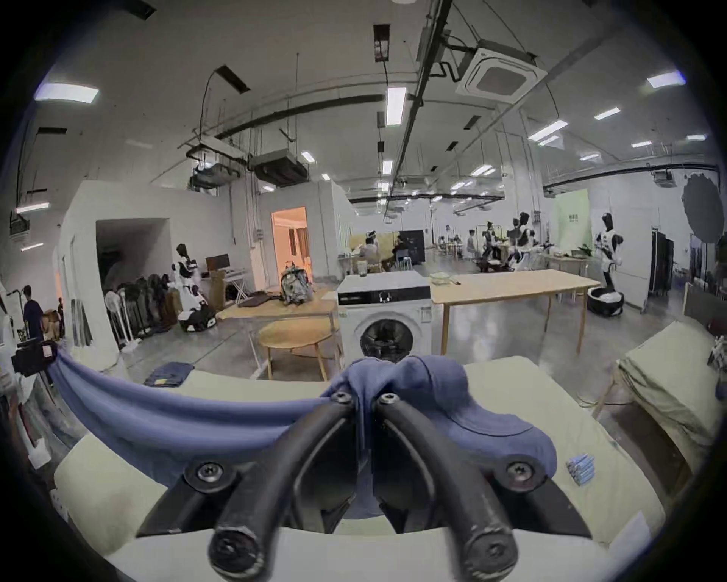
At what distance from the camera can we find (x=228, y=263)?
503.1 centimetres

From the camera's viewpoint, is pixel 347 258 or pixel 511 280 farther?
pixel 347 258

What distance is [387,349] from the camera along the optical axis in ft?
4.631

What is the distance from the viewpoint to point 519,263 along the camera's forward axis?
133.24 inches

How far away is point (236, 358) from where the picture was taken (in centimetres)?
216.0

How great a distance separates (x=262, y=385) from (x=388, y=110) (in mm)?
4099

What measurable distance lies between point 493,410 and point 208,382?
124.8cm

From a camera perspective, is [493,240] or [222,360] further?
[493,240]

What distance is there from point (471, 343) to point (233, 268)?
617.6 centimetres

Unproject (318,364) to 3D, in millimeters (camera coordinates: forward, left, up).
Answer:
(2001, 442, -719)

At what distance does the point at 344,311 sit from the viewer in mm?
1322

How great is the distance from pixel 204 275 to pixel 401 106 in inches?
223.47

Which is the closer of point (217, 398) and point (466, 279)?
point (217, 398)

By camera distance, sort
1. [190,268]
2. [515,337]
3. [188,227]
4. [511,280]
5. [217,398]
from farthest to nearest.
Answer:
[188,227]
[190,268]
[515,337]
[511,280]
[217,398]

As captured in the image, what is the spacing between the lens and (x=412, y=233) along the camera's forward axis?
7.379 meters

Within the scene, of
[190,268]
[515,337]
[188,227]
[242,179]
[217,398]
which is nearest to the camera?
[217,398]

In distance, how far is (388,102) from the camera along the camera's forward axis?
254.2cm

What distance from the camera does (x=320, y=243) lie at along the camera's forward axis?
6135mm

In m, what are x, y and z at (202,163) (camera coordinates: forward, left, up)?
(3.786, 4.067, 3.206)

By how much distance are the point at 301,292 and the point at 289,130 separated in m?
6.915

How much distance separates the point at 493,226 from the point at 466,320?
14.693 ft

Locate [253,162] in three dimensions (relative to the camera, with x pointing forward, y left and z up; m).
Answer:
(4.246, 2.705, 3.169)

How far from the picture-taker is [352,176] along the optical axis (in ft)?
25.742
